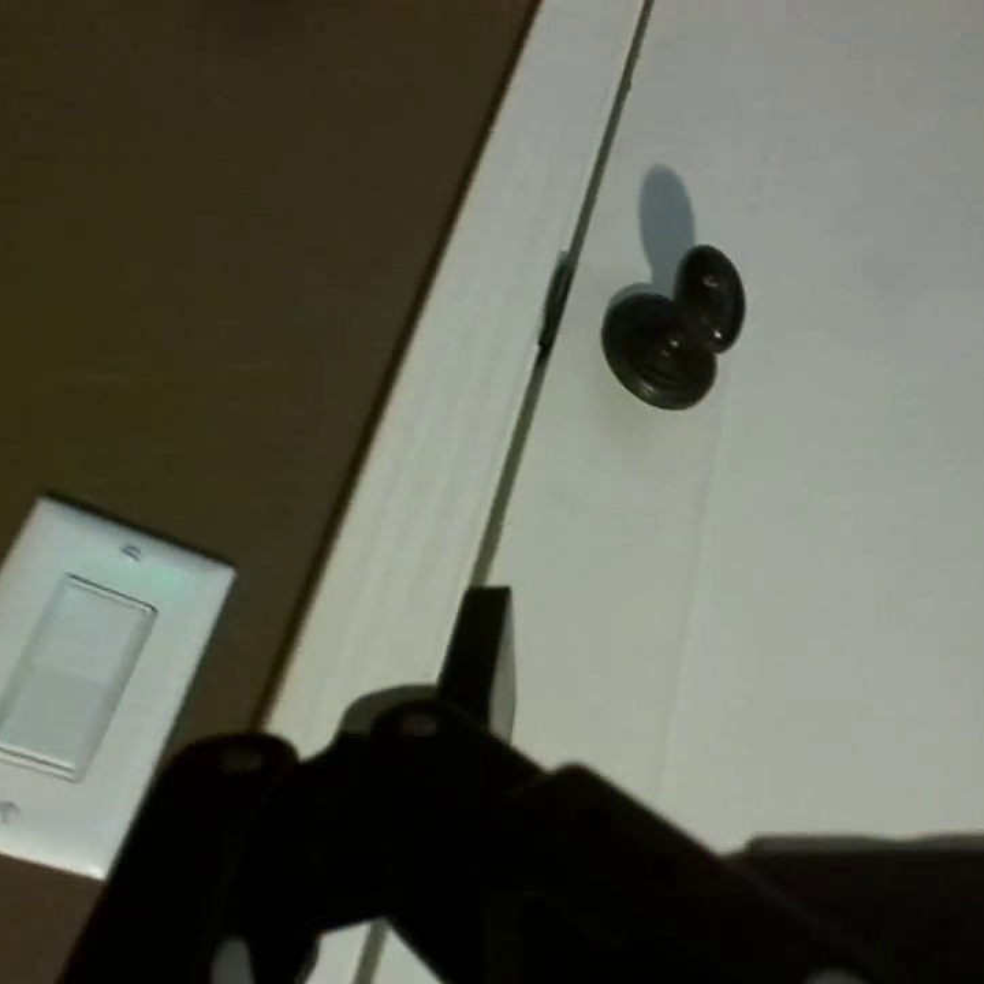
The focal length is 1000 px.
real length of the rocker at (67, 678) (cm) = 6.4
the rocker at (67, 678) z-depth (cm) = 35.3
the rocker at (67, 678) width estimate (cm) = 3.6
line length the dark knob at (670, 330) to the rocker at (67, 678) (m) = 0.321
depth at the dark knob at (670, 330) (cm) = 52.6
